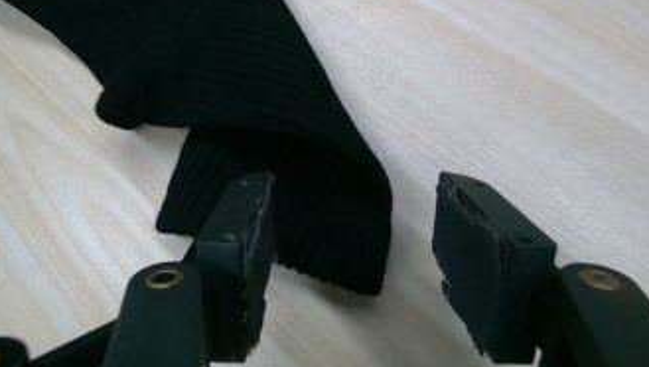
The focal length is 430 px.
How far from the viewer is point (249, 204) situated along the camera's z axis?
0.082m

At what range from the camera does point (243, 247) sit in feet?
0.228

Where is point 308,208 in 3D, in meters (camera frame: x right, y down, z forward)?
(-0.004, 0.006, 0.112)

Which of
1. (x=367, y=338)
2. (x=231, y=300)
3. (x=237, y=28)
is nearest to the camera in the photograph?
(x=231, y=300)

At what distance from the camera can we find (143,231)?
0.136 m

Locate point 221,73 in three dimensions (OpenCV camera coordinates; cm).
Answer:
(-3.1, -3.3, 13.0)

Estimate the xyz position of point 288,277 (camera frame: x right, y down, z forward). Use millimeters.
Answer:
(-10, 26, 119)

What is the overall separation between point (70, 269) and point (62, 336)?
0.020 meters

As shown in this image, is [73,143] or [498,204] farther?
[73,143]

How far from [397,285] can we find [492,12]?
94mm

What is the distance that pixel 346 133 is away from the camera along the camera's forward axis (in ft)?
0.369

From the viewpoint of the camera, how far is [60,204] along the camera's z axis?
5.65 inches

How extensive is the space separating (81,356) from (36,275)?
9.5 cm

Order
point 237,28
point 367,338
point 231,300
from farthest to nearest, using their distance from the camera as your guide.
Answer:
point 237,28, point 367,338, point 231,300

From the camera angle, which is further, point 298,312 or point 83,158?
point 83,158

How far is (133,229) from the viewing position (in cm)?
13.7

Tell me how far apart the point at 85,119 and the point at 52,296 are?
62mm

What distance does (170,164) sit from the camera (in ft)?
0.465

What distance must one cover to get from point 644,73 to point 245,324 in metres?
0.136

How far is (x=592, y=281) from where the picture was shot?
0.066 metres

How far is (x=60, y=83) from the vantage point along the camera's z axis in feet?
0.520

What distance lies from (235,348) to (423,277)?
65 millimetres

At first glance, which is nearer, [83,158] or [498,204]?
[498,204]
